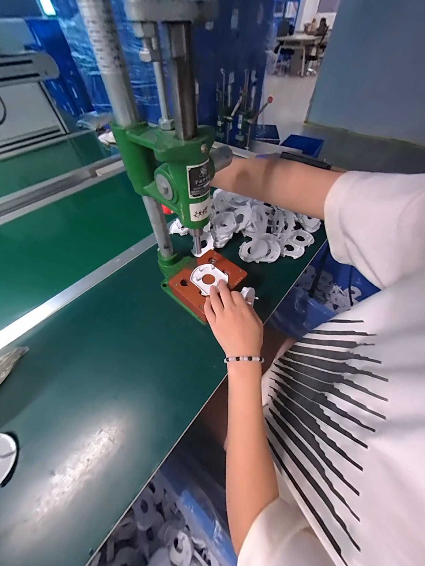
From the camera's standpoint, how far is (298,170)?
276 mm

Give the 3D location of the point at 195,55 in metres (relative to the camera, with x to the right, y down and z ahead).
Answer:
(-0.096, -1.270, 1.029)

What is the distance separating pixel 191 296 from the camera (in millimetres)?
331

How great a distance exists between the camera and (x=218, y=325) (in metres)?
0.288

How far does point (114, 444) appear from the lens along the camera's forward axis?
0.871ft

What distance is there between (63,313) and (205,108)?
5.110ft

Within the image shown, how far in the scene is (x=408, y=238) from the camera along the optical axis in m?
0.190

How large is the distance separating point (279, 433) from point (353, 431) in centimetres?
17.9

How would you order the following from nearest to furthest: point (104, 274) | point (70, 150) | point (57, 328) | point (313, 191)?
point (313, 191)
point (57, 328)
point (104, 274)
point (70, 150)

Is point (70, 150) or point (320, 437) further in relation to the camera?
point (70, 150)

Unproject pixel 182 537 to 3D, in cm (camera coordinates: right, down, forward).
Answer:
(-6.4, 55.5, 40.3)

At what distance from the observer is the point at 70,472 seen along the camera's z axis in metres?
0.252

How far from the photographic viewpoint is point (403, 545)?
0.120 m

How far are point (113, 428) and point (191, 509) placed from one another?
22.3 cm

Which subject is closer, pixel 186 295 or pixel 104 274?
pixel 186 295

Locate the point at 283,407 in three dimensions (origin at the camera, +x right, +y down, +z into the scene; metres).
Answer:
(0.136, 0.239, 0.353)

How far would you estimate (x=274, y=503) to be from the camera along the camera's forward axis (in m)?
0.216

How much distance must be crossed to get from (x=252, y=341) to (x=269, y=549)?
19.6cm

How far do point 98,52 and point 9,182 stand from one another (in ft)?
4.192

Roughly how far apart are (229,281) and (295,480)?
283 mm

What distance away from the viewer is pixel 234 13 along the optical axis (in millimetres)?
1155

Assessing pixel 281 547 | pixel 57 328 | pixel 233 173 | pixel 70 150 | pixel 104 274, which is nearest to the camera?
pixel 281 547
